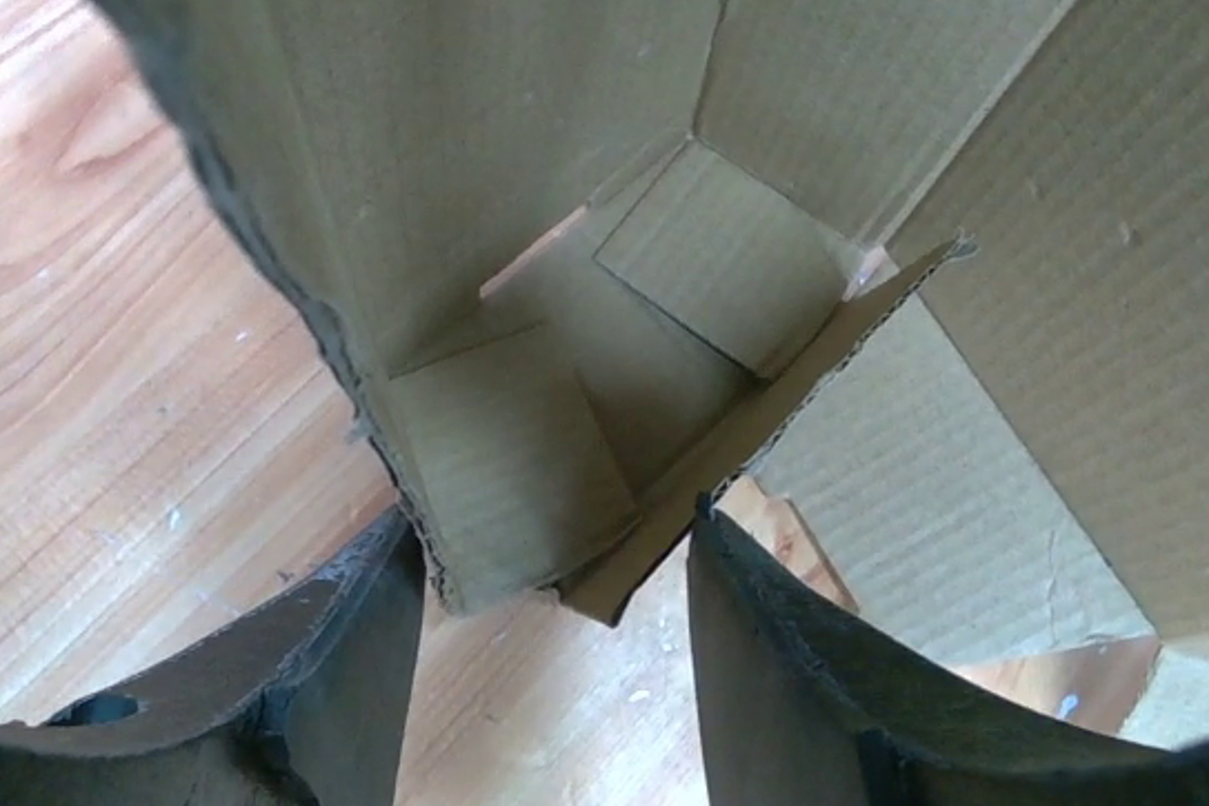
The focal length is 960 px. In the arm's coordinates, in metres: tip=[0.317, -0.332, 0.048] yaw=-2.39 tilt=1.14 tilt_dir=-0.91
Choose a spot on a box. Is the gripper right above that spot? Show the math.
Box: pixel (541, 451)
Going straight down, the gripper lands at: (527, 544)
Offset right in the image ≈ 0.002 m
Offset up in the image ≈ 0.017 m
Image right, in the arm's axes = (cos(yaw), sin(yaw)) = (cos(-2.39), sin(-2.39)) = (-0.731, -0.683)
Image up, in the arm's axes = (-sin(yaw), cos(yaw)) = (0.683, -0.731)
Move = offset right × image right + offset up × image up = 0.002 × (-0.731, -0.683) + 0.017 × (0.683, -0.731) = (0.010, -0.014) m
Goal = tip + move = (0.317, -0.332) + (0.010, -0.014) = (0.327, -0.346) m
Length of the move = √(0.010² + (-0.014)²) = 0.017 m
Lined up (within 0.02 m)? 0.017 < 0.02, so yes
